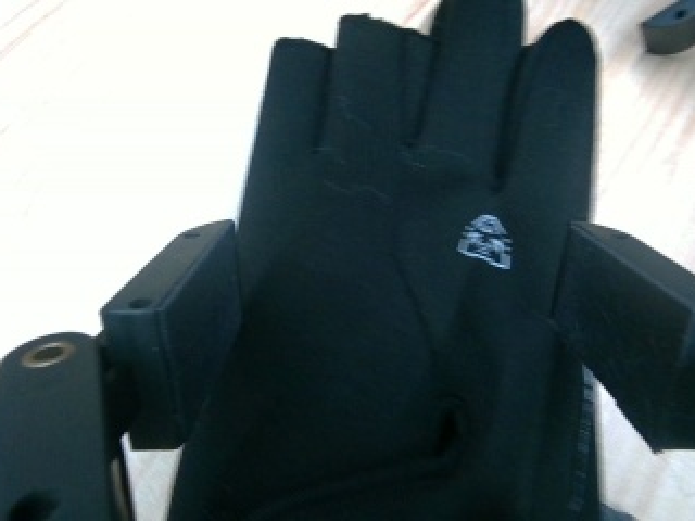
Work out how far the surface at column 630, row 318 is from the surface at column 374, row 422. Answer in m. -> About 0.069 meters, straight-line.
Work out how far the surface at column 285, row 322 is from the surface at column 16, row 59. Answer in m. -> About 0.134 meters, straight-line.
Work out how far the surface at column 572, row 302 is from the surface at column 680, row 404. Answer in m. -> About 0.030 meters, straight-line.
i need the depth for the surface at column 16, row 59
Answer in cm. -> Somewhere near 16.6 centimeters.
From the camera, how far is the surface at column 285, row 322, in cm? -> That's 13.3 centimeters.
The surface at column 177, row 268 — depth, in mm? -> The camera is 83 millimeters from the surface at column 177, row 268.
